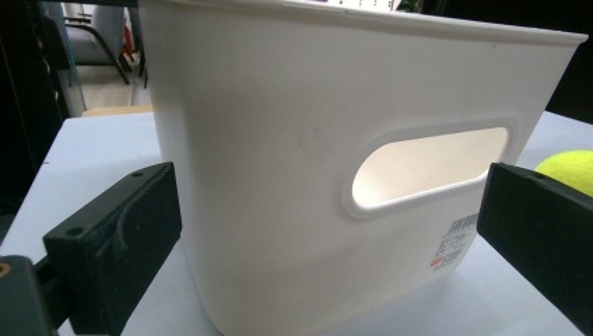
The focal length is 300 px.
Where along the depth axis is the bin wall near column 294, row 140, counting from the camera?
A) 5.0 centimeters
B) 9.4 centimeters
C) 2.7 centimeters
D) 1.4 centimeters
B) 9.4 centimeters
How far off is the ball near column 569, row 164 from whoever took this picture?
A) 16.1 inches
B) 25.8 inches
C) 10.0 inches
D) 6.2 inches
C) 10.0 inches
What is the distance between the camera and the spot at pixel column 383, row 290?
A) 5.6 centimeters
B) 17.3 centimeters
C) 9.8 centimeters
B) 17.3 centimeters
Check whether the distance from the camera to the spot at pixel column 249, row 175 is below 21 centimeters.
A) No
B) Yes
B) Yes
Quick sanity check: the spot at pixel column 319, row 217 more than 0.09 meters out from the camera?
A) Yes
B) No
A) Yes
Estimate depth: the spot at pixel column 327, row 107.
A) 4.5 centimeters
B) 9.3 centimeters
B) 9.3 centimeters
